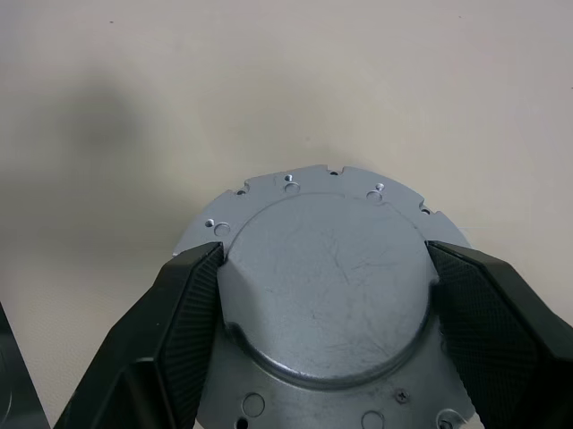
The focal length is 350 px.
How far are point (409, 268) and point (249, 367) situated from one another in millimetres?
46

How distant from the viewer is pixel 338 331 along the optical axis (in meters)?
0.080

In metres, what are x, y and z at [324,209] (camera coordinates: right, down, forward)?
(0.012, -0.001, 0.099)

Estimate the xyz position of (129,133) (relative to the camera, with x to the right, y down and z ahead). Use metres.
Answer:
(-0.072, -0.038, 0.166)

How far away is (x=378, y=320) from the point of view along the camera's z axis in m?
0.081

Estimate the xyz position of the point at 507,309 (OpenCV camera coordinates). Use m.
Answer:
(0.040, 0.017, 0.063)

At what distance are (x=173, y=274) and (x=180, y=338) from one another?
1.4 cm

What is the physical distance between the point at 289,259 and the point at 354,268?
16mm

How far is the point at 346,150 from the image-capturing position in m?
0.162

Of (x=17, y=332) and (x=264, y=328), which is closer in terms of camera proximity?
(x=264, y=328)

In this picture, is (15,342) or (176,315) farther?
(15,342)

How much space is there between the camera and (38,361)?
0.119 m

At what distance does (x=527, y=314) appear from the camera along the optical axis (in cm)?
6.1

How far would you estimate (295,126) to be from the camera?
169 millimetres

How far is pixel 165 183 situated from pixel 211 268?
0.080m

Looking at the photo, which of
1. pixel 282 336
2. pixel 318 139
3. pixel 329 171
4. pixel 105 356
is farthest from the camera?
pixel 318 139

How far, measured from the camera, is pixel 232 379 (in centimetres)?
7.7

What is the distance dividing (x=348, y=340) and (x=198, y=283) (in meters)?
0.035

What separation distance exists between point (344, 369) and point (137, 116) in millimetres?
151

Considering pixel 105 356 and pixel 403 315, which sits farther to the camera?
pixel 403 315

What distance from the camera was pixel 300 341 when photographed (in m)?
0.079

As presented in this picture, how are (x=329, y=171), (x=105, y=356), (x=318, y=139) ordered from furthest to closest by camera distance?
(x=318, y=139), (x=329, y=171), (x=105, y=356)

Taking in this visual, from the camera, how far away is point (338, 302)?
8.4cm
